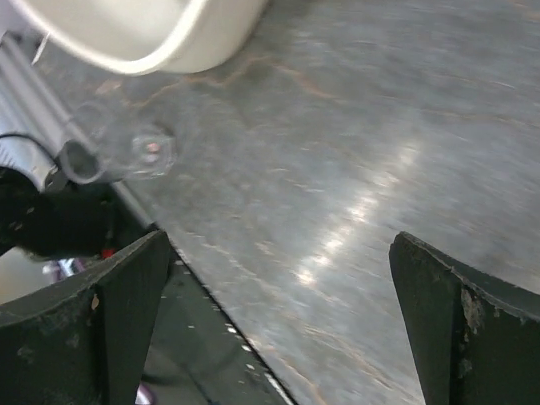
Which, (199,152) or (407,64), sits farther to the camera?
(199,152)

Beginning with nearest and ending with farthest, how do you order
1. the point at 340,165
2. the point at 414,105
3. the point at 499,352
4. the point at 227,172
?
the point at 499,352
the point at 414,105
the point at 340,165
the point at 227,172

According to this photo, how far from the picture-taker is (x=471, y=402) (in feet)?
0.286

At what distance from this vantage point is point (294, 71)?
0.294 meters

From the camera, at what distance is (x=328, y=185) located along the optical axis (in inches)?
10.96

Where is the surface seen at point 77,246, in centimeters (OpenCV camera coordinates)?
(-16.5, 3.8, 34.1)

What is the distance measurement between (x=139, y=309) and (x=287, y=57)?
0.233m

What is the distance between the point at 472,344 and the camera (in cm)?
8.6

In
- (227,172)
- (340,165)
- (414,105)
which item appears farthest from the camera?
(227,172)

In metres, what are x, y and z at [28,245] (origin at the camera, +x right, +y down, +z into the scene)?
(-0.182, 0.032, 0.298)

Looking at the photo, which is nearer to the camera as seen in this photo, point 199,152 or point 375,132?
point 375,132

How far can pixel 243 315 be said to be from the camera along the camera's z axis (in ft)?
1.027

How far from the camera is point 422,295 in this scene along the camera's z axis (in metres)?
0.116

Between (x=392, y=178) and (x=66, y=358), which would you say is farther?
(x=392, y=178)

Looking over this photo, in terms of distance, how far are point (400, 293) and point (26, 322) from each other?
112 millimetres

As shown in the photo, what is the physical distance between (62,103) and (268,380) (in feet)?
1.208

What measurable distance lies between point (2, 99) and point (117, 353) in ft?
1.739

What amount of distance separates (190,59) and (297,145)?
98 mm

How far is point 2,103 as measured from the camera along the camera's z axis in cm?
50.6

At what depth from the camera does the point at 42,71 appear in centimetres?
46.6

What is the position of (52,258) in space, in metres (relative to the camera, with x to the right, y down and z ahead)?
(-0.177, 0.046, 0.323)

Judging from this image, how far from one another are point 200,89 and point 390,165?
180 millimetres

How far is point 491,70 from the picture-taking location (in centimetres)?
22.6
